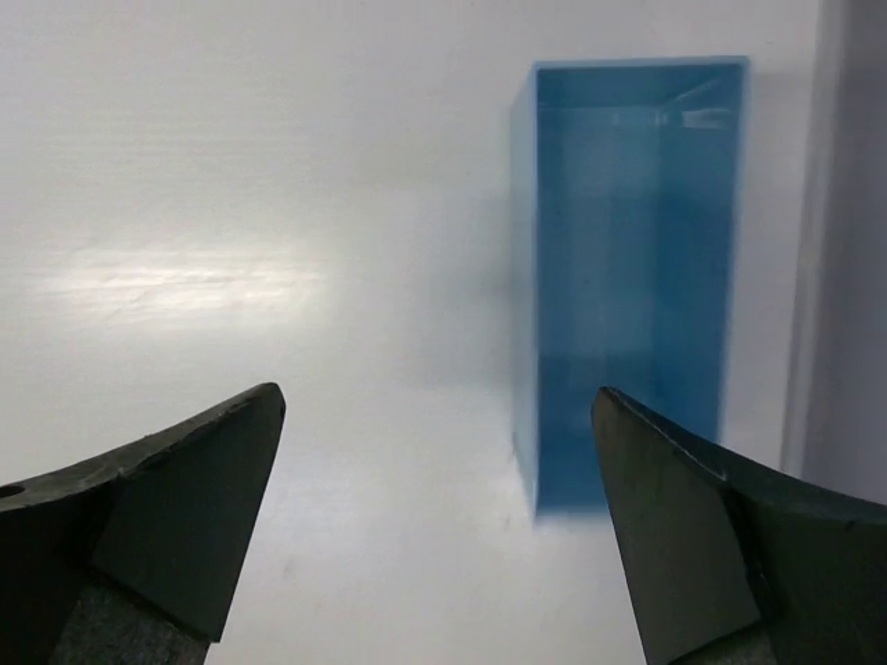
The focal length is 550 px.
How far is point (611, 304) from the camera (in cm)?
26.4
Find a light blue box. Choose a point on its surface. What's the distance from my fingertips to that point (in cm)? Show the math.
Where the fingertips would meet: pixel (434, 398), depth: about 14.9 cm
Light blue box: pixel (627, 151), depth: about 24.9 cm
Ahead = object depth - fingertip depth = 24.9 - 14.9 = 10.0 cm
Right of the fingertips: about 8.4 cm
Down from the fingertips: about -10.0 cm
Total distance = sqrt(ahead^2 + right^2 + down^2) = sqrt(10.0^2 + 8.4^2 + (-10.0)^2) = 16.4 cm
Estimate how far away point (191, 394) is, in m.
0.271
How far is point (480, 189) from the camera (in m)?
0.252
